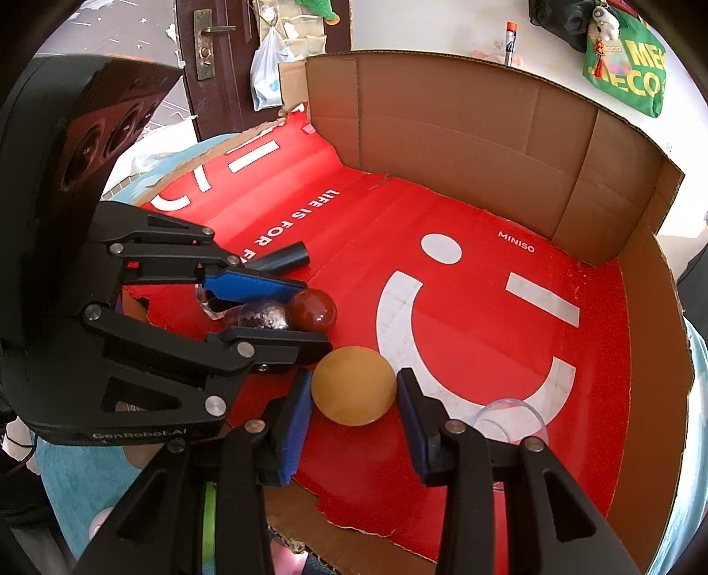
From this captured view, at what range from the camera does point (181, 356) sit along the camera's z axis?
2.97 inches

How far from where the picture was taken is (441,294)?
164mm

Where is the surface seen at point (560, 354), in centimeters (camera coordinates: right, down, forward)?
(13.0, 3.0, 13.4)

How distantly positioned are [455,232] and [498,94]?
12.4 centimetres

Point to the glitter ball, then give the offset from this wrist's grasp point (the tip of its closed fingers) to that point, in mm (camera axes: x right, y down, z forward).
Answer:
(261,315), offset (-46, -32, -3)

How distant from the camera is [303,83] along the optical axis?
216mm

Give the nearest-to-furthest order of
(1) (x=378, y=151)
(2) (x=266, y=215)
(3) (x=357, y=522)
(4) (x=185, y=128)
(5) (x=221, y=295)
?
1. (3) (x=357, y=522)
2. (5) (x=221, y=295)
3. (2) (x=266, y=215)
4. (1) (x=378, y=151)
5. (4) (x=185, y=128)

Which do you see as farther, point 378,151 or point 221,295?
point 378,151

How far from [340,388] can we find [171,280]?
9.8 cm

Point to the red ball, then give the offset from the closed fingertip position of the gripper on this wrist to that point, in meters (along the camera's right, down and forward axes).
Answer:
(312,312), offset (-0.021, -0.034, -0.001)

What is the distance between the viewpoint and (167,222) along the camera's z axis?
4.59 inches

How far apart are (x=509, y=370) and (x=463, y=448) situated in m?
0.087

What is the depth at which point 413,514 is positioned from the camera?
0.294ft

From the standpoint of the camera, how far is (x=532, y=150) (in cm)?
15.2

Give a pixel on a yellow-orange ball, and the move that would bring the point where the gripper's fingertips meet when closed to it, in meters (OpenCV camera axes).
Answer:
[353,385], offset (-0.002, -0.004, -0.019)

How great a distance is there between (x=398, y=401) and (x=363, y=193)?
0.630 feet

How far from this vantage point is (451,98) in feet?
0.530

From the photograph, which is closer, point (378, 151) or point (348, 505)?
point (348, 505)

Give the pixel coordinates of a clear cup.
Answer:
(509,420)

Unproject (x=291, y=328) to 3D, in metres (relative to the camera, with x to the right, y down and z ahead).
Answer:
(-0.031, 0.011, 0.131)

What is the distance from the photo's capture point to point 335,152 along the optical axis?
0.269 m
